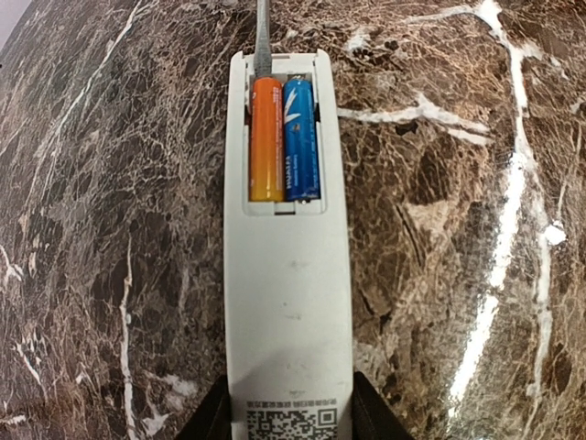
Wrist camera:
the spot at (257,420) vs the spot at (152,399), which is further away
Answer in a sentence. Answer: Given the spot at (257,420) and the spot at (152,399), the farther one from the lens is the spot at (152,399).
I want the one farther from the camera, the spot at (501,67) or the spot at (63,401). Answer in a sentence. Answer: Ranking the spot at (501,67) and the spot at (63,401) by depth, the farther comes out as the spot at (63,401).
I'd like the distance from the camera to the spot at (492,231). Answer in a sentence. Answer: The distance between the lens and the spot at (492,231) is 0.090 meters.
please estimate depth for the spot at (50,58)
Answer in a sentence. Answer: From the lens, the spot at (50,58) is about 0.205 meters away.
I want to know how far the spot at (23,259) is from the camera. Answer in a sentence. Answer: The distance from the camera to the spot at (23,259) is 0.163 meters.
